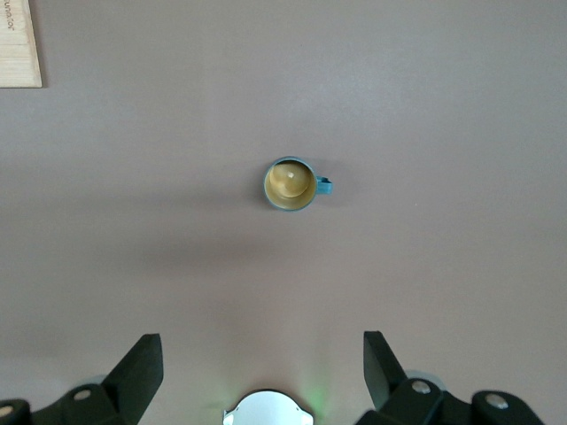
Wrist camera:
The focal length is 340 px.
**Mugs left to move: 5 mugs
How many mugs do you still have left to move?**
5 mugs

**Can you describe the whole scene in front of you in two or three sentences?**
I'm looking at a plain, pale grey surface with a small blue-rimmed mug near the middle, its handle pointing right. A piece of light wood with some lettering on it shows in the top left corner. Two black gripper fingers reach in from the bottom corners, with a white rounded part between them.

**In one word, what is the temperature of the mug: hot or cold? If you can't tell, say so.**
Unknown

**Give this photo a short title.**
Lone Mug Before the Gripper

**Distance from camera: which is greater, the spot at 365,330 or the spot at 194,63?**
the spot at 365,330

**Kindly provide the distance between the spot at 247,137 and the cup at pixel 291,185. Give it in cm.**
roughly 11.3 cm

